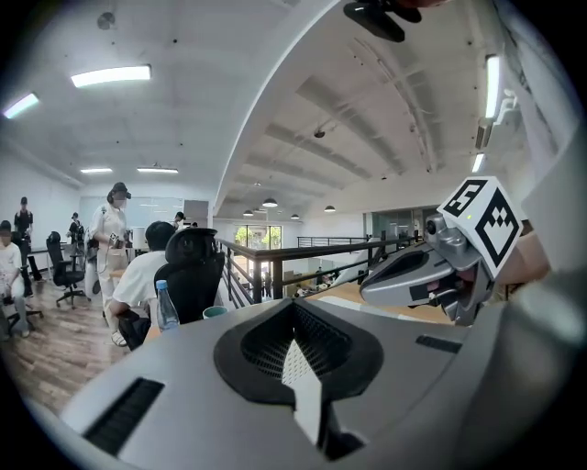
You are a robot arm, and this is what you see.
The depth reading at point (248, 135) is 1.22 metres.
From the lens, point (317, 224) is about 6.76 metres away.
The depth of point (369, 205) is 5.58 metres.
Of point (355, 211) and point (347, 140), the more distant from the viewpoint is point (355, 211).
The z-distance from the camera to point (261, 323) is 0.07 metres.
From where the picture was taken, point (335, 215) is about 6.50 metres away.
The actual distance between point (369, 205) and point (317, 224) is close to 2.56 metres.
